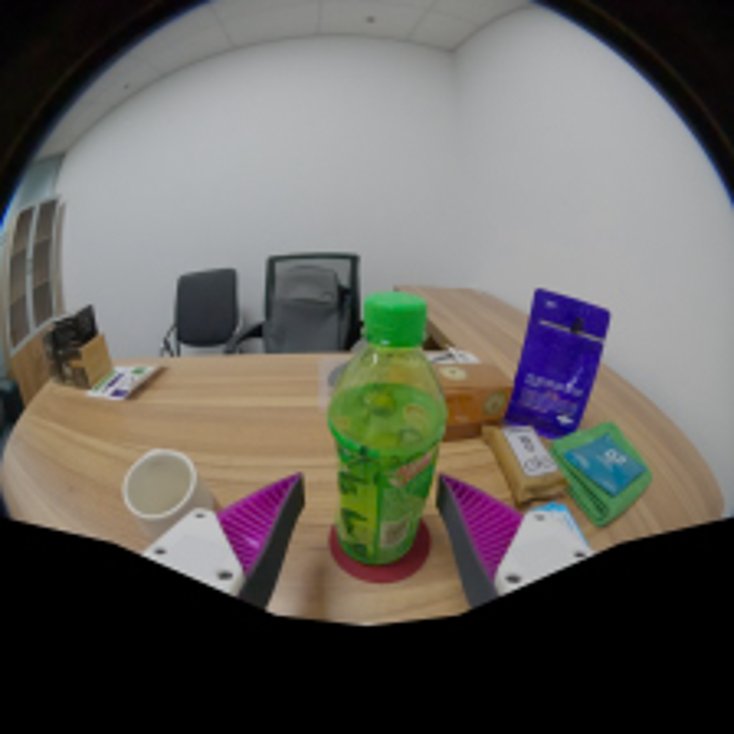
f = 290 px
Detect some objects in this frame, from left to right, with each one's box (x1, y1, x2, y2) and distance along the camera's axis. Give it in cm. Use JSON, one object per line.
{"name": "white cup", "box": [121, 449, 216, 537], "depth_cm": 18.6}
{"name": "black office chair", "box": [161, 269, 239, 357], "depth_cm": 124.7}
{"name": "black office chair", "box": [226, 252, 360, 354], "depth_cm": 104.8}
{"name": "green plastic bottle", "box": [328, 292, 446, 564], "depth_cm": 12.2}
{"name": "red round coaster", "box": [331, 521, 429, 583], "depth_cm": 19.4}
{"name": "brown cardboard box", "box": [433, 364, 511, 442], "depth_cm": 31.5}
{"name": "brown snack packet", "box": [482, 426, 567, 505], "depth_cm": 25.1}
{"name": "purple pouch", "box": [505, 288, 609, 439], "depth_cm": 31.9}

